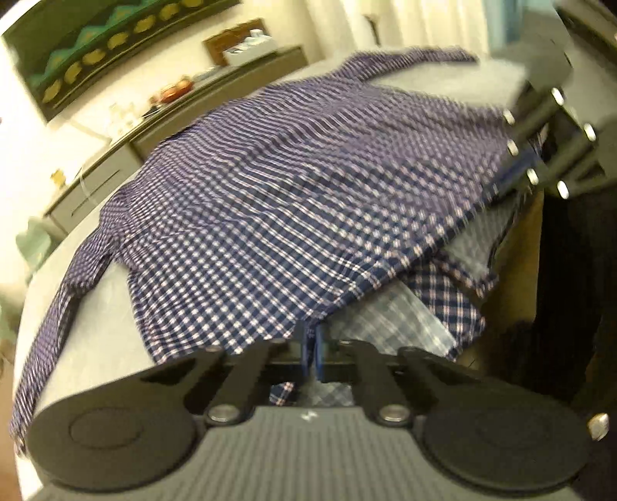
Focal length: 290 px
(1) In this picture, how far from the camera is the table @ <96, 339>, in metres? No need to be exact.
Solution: Around 0.3 m.
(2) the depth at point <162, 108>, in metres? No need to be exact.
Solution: 1.3 m, roughly.
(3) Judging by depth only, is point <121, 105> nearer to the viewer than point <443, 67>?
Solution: No.
